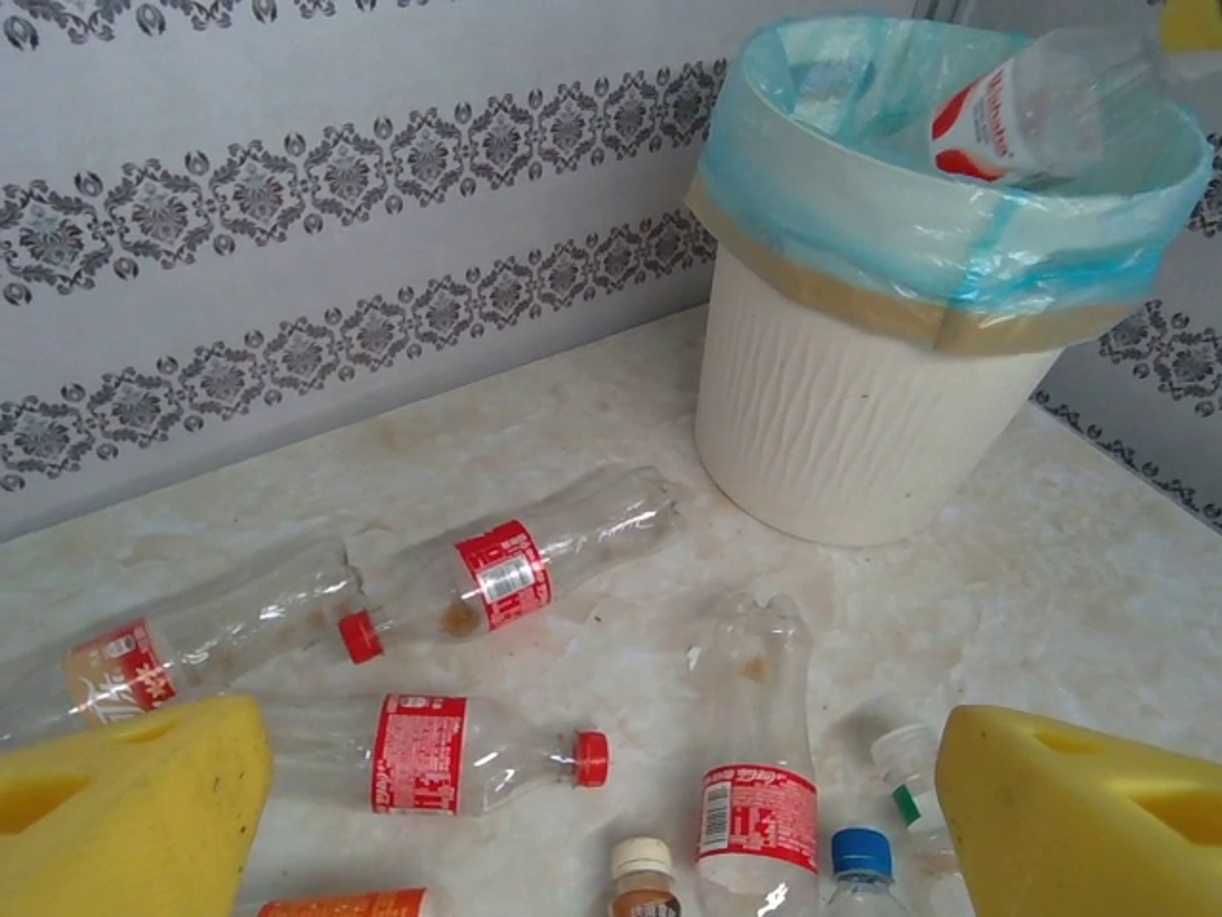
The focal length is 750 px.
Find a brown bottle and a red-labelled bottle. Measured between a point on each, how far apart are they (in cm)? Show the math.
Brown bottle: at (642, 858), depth ≈ 38.7 cm
Red-labelled bottle: at (396, 753), depth ≈ 39.1 cm
Offset in the image plane ≈ 13.9 cm
Depth offset = 39.1 - 38.7 = 0.4 cm
Total distance = √(offset in the image plane² + depth offset²) = √(13.9² + 0.4²) = 13.9 cm
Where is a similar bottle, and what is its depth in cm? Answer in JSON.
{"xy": [757, 868], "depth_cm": 36.6}
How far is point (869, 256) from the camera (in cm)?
38.7
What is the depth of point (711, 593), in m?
0.542
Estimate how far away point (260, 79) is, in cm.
44.5
